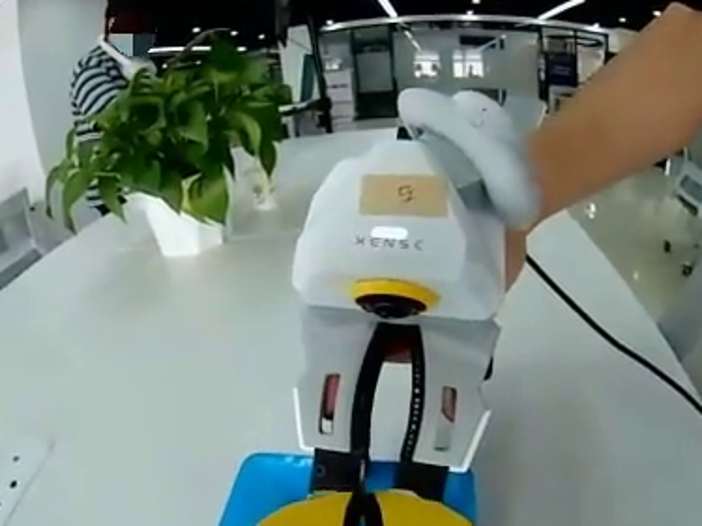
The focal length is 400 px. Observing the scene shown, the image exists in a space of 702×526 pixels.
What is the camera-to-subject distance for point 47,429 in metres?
0.276

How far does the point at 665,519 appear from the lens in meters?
0.145

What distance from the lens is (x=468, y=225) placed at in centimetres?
11.1

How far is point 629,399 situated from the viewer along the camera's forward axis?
24.0 centimetres

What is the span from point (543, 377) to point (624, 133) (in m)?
0.196

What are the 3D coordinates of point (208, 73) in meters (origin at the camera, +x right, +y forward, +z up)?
(-0.209, 0.514, 0.286)

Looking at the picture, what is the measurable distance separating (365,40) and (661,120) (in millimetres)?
6344

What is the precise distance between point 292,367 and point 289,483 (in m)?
0.145

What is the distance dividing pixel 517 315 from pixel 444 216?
0.293m

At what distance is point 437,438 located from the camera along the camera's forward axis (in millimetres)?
147

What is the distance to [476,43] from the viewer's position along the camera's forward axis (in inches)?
203.89

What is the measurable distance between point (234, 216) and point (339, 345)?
2.119 feet

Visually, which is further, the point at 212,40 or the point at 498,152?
the point at 212,40

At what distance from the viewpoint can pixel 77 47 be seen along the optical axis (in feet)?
7.413

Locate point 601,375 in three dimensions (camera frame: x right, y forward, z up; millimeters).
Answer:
(208, 270, -87)

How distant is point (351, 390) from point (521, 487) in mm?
139

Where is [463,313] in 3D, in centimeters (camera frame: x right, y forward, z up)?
(3.9, 13.3, -1.7)

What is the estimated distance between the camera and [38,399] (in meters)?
0.316

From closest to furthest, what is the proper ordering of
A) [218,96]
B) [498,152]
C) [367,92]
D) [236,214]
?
[498,152] < [218,96] < [236,214] < [367,92]

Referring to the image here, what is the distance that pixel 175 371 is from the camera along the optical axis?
34.4cm

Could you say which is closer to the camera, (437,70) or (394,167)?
(394,167)

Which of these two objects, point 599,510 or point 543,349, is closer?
point 599,510

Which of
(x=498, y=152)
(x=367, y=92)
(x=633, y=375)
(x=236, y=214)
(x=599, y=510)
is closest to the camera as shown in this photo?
(x=498, y=152)
